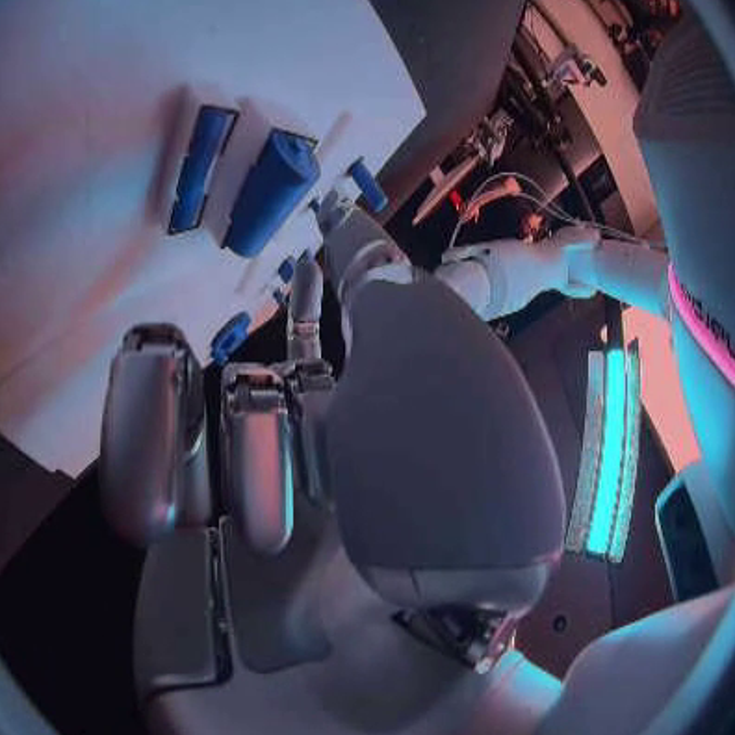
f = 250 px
Need depth of the point at <440, 75> from the camera. I need it in metres.
0.179 m from the camera.

Is the bar @ <201, 169> nearer to the point the photo was taken from than the cylinder @ <270, 192>?
yes

What's the depth to the point at <192, 264>, in metres?
That's 0.136 m.

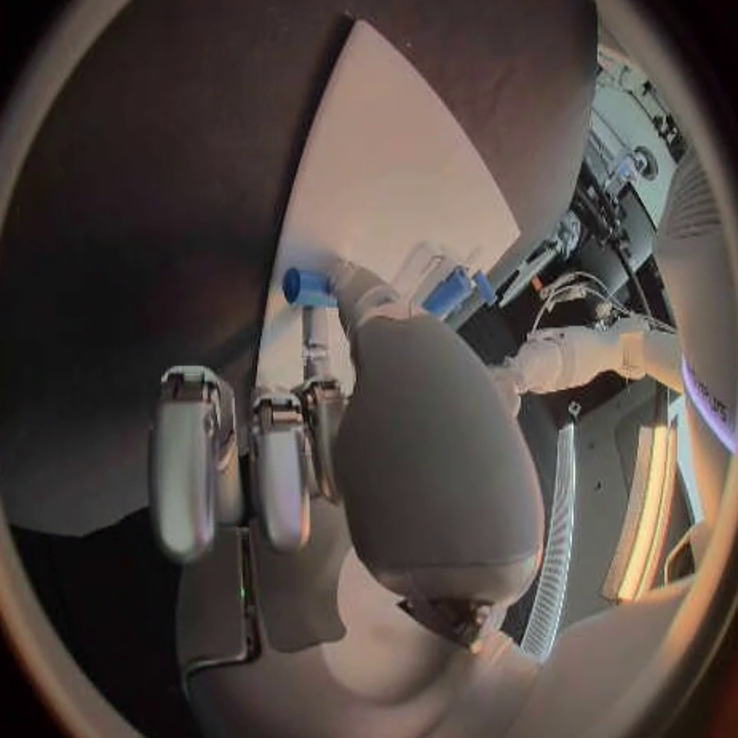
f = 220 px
Need depth of the board @ <400, 174> from the camera. I need it in metres.
0.091 m from the camera.

Is the point at <318, 194> nearer to the point the photo was taken from than the point at <214, 349>?
yes

What's the depth to the point at <240, 218>, in metres?
That's 0.066 m.

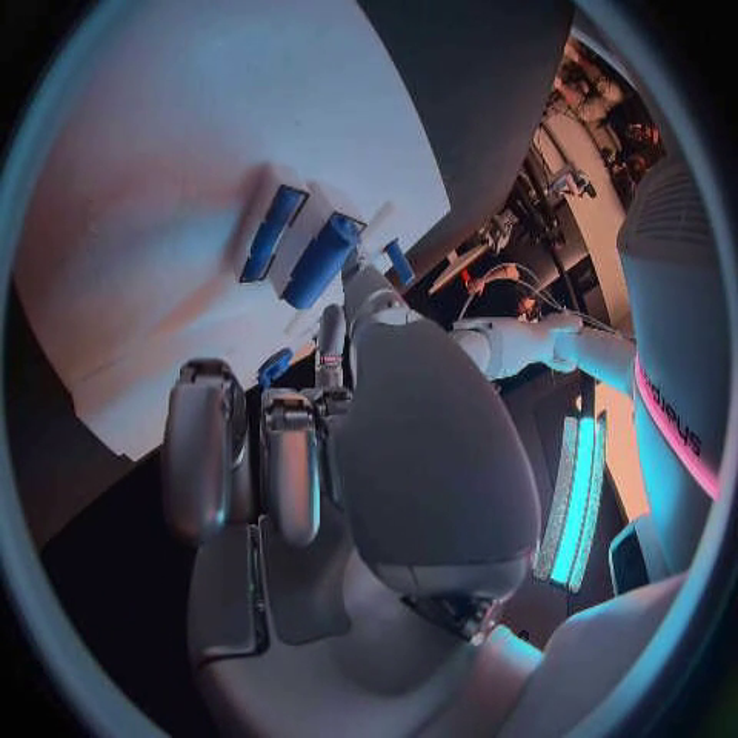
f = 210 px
Need depth of the point at <385, 265> from the camera. I need it in metres.
0.293 m from the camera.

What's the depth to the point at <463, 149>, in metres?
That's 0.143 m.

